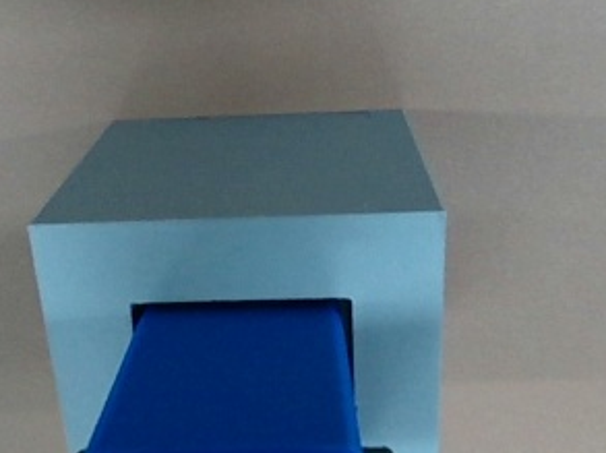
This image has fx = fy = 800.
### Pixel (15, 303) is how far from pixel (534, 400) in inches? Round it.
Best guess: 7in.

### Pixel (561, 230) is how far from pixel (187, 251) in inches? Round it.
Best guess: 5in.

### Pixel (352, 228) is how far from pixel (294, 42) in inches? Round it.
Best guess: 3in.

